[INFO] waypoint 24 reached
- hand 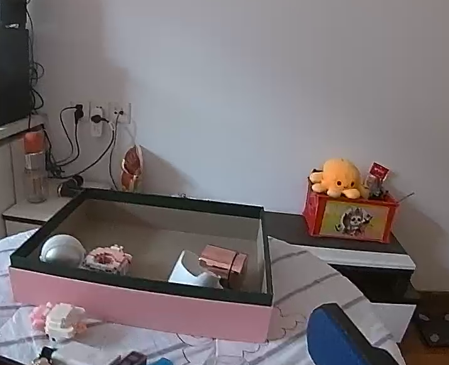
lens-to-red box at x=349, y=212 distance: 133.8 cm
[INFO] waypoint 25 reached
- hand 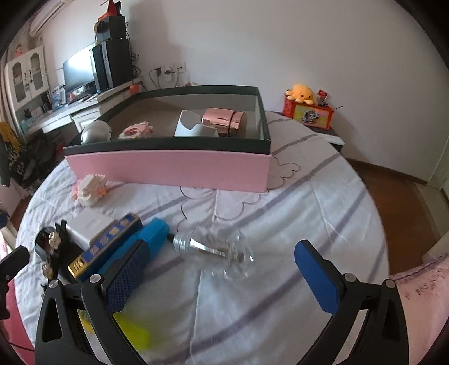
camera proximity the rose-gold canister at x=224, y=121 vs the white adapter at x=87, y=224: The white adapter
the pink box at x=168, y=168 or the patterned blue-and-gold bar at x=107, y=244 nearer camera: The patterned blue-and-gold bar
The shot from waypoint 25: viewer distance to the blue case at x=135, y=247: 9.3 cm
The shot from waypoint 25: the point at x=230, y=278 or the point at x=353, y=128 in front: The point at x=230, y=278
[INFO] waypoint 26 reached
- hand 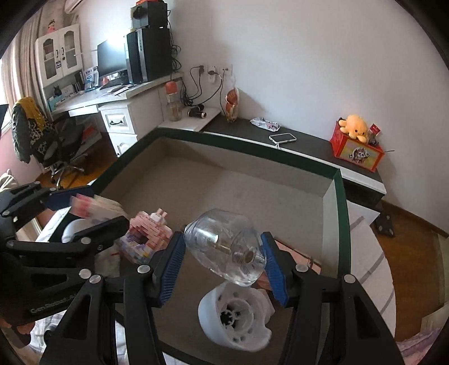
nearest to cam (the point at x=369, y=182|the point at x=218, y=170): The point at x=218, y=170
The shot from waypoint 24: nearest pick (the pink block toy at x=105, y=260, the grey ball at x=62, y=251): The grey ball
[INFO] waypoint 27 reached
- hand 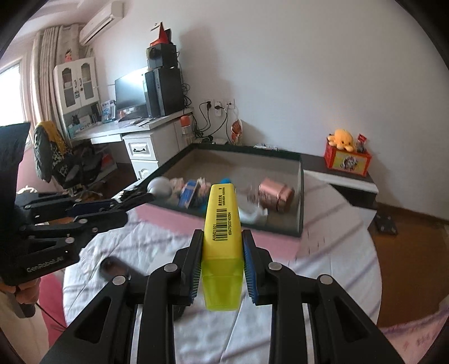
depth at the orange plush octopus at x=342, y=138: 86.4 cm
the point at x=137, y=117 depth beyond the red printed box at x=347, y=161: 37.8 cm
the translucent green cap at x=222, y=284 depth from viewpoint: 9.3 cm
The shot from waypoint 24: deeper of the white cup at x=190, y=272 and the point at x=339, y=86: The point at x=339, y=86
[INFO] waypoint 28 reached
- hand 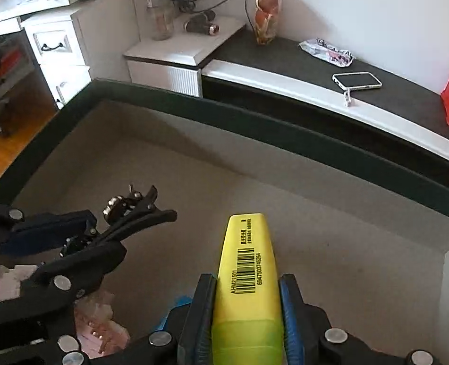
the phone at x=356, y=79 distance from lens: 82.0 cm
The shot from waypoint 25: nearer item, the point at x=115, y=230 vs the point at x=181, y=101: The point at x=115, y=230
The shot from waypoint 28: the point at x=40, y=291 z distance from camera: 8.9 cm
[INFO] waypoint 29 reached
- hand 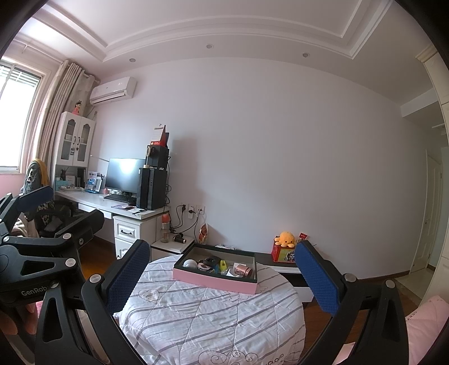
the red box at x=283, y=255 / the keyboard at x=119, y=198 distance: 172.6 cm
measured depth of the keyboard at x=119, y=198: 163.2 cm
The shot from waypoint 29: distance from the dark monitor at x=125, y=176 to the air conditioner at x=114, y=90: 123.0 cm
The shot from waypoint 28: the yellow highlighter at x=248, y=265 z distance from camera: 11.4 cm
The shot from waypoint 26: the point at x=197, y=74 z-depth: 97.5 cm
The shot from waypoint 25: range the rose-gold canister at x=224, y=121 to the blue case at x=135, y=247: 17.8 cm
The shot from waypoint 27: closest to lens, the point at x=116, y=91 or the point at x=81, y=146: The point at x=116, y=91
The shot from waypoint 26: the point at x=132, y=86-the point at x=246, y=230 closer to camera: The point at x=246, y=230
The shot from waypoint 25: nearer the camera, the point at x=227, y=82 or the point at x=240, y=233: The point at x=240, y=233
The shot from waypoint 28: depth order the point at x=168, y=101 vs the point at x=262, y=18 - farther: The point at x=262, y=18
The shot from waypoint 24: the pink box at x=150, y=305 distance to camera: 36.0 cm
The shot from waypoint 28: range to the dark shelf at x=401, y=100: 78.0 cm
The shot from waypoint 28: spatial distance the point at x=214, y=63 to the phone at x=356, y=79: 45.3 cm
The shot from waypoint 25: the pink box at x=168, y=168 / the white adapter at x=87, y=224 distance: 9.8 cm
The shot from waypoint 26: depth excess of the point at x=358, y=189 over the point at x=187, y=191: 52.0 cm
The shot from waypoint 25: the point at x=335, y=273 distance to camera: 6.5 cm
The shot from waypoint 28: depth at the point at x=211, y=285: 10.5 cm
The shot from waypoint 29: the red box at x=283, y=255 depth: 139.5 cm
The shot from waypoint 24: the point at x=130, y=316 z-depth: 36.6 cm
